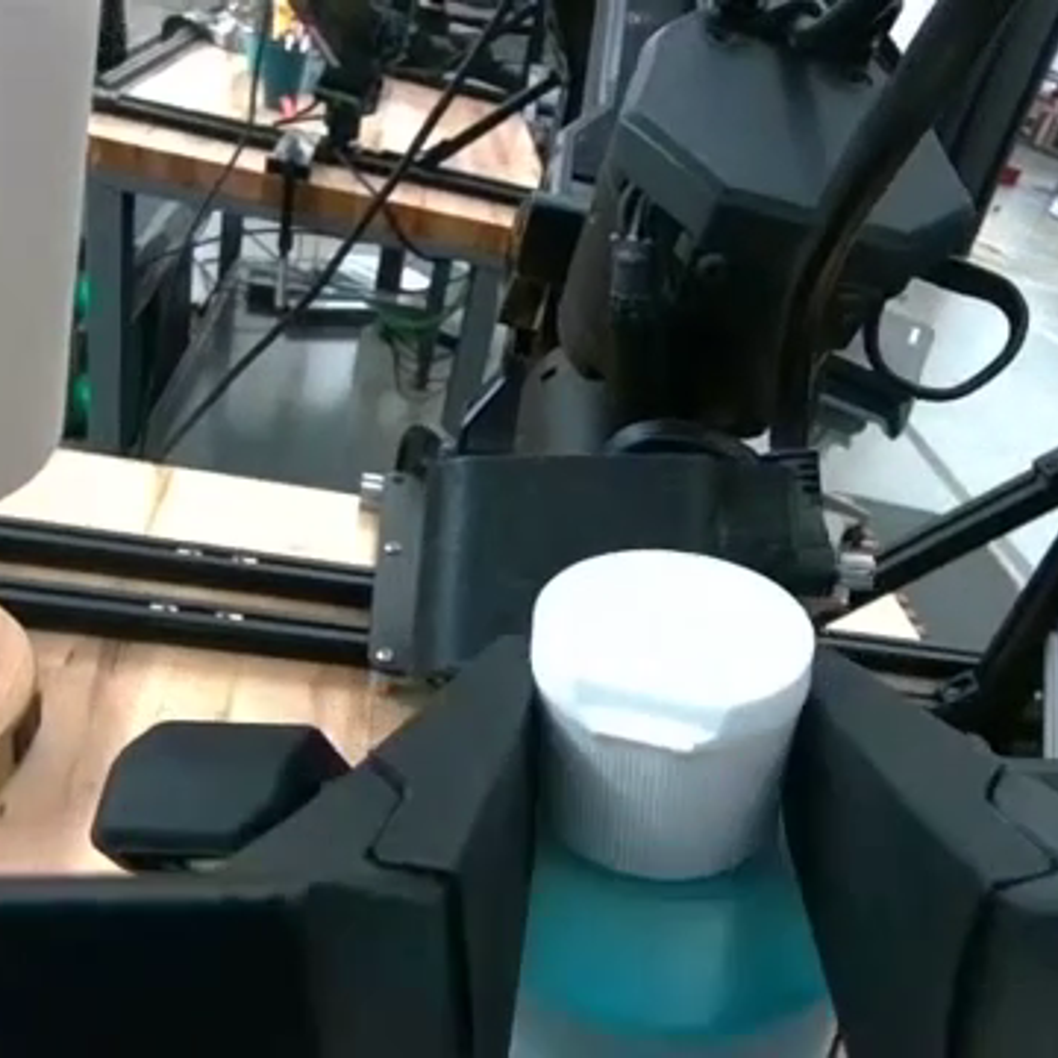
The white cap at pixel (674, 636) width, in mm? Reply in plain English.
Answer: In reality, the white cap at pixel (674, 636) is 24mm wide.
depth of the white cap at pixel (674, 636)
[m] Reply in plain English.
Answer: Relative to the camera, the white cap at pixel (674, 636) sits at a depth of 0.093m.
